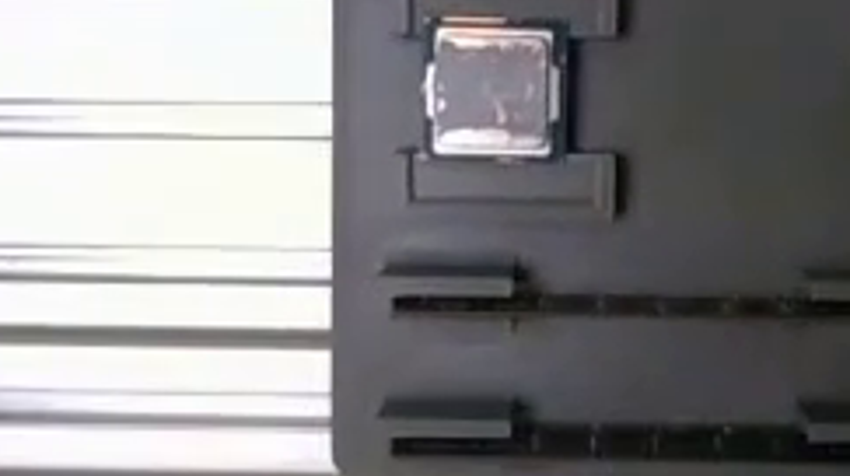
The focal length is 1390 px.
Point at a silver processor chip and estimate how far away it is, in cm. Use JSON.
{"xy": [491, 71], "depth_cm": 35.2}
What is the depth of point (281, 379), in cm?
37.6
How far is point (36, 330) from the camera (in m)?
0.38
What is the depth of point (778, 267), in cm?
36.4
